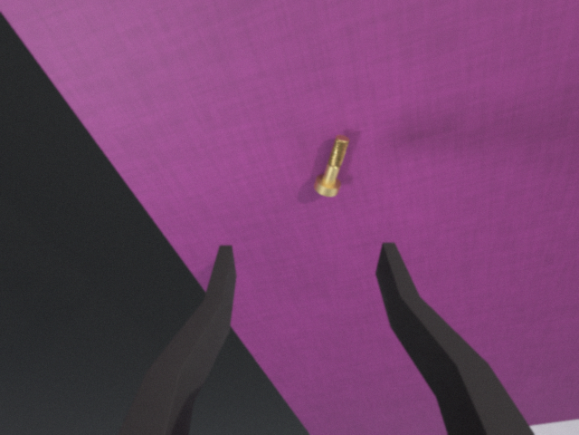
Which sits closer to the camera, point (129, 208) or the bolt at (329, 179), in this frame?
Answer: the bolt at (329, 179)
Say which is more distant from the camera: point (461, 41) or point (205, 281).
Answer: point (205, 281)
How far does the camera sit from point (231, 122)? No need to be exact.
Answer: approximately 0.23 meters
what is distance of point (508, 318) to the camera
No need to be exact.
Answer: approximately 0.40 meters
Do you think point (36, 89) or point (42, 181) is closer to the camera?
Answer: point (36, 89)
Tell me how far it is between point (129, 208) and the bolt at (329, 179). No need to be exact.
Answer: approximately 1.11 meters
Find the real distance, not the image one, between point (36, 89) and point (461, 41). No need to be exact.
Answer: approximately 1.09 meters
